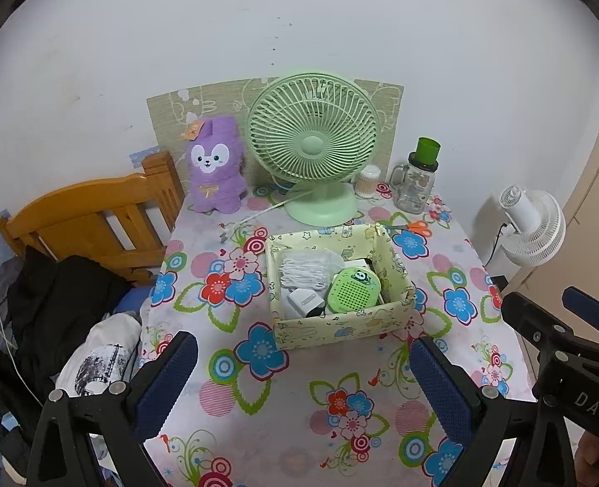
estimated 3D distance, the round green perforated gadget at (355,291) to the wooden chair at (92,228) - 82.2 cm
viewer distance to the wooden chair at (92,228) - 63.5 cm
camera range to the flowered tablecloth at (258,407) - 30.2 cm
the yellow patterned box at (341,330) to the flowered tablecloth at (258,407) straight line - 16.3 cm
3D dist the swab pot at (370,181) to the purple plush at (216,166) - 35.7 cm
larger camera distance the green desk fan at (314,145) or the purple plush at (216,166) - the purple plush
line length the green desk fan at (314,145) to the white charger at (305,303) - 24.2 cm
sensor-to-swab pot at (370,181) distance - 59.0 cm
